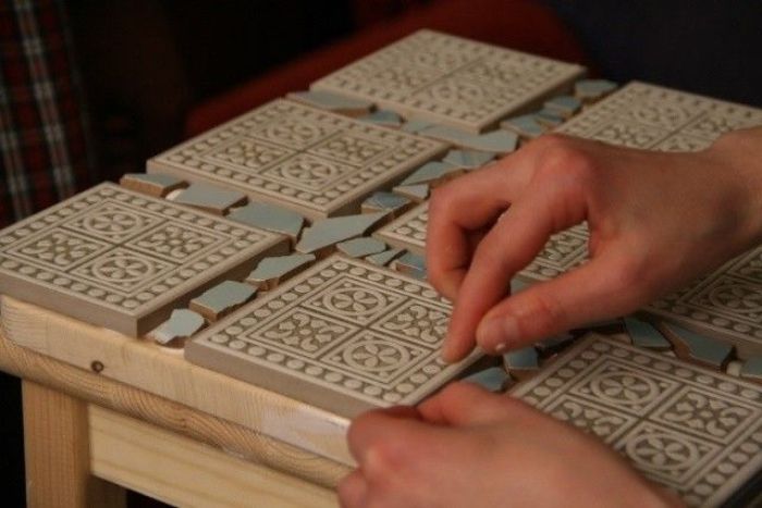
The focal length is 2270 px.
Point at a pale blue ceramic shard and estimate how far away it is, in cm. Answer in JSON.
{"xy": [336, 231], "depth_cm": 99.7}
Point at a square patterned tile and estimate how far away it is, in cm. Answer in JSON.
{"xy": [298, 159], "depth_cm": 107.6}
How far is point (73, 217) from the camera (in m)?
1.005
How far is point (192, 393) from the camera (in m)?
0.902
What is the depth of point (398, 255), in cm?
98.9
